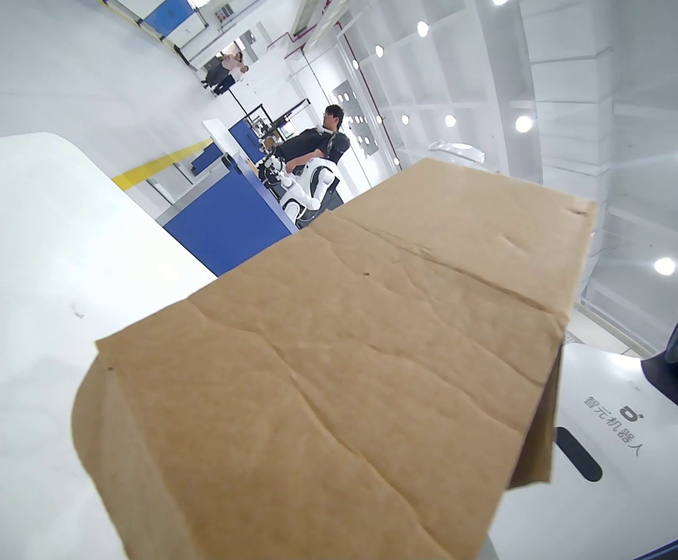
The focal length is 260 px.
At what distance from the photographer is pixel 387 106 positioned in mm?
6566

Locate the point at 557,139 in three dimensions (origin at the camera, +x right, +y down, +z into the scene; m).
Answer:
(5.260, -3.388, 5.442)

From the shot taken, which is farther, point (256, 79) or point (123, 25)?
point (256, 79)

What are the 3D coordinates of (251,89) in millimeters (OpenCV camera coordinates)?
(-1777, -4484, 5593)

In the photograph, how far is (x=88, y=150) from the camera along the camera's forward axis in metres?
1.471

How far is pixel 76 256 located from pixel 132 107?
3004 millimetres

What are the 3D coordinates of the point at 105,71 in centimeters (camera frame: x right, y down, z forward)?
(-212.0, -203.3, 215.2)

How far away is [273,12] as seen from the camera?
516.4 centimetres

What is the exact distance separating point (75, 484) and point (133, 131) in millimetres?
2833

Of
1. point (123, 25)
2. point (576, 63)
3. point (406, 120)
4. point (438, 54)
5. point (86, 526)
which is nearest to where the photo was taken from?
point (86, 526)

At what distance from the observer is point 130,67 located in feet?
8.895

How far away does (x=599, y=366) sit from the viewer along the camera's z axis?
0.333m

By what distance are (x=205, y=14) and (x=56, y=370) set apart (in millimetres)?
7577

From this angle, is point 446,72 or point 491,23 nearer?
point 491,23

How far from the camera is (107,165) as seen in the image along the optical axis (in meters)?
1.568

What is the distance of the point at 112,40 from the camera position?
8.566 ft

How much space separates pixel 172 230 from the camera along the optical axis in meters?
1.019

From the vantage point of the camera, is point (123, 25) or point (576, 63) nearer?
point (123, 25)

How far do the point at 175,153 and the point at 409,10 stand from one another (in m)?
6.395

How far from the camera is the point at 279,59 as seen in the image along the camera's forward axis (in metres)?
5.478

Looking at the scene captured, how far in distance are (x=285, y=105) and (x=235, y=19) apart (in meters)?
1.868

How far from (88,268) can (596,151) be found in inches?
314.90

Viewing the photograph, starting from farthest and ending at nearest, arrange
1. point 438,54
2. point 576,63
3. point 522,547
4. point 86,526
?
point 438,54 → point 576,63 → point 522,547 → point 86,526
